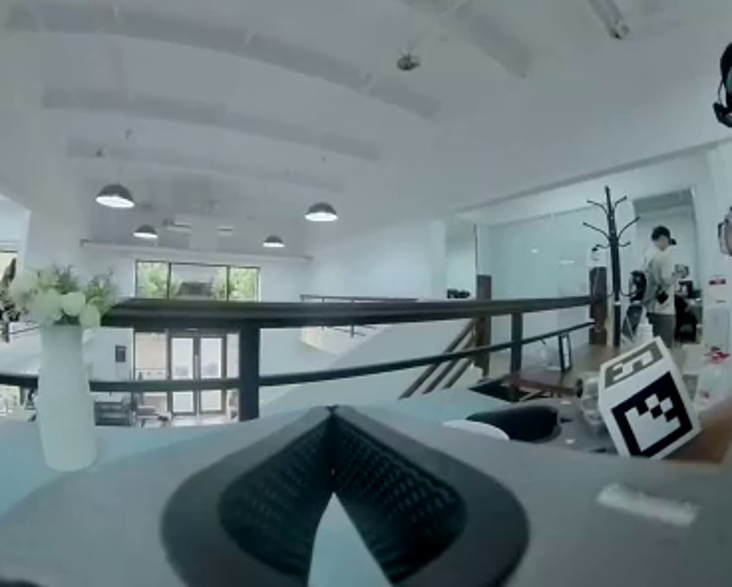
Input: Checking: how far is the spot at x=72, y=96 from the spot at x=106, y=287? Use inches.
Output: 188.1 inches
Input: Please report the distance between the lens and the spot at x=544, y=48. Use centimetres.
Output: 248.5 centimetres
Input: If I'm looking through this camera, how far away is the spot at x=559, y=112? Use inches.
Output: 104.7 inches
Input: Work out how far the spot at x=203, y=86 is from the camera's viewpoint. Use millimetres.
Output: 2985 millimetres
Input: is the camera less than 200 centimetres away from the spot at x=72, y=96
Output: nope
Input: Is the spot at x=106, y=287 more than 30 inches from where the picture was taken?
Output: nope
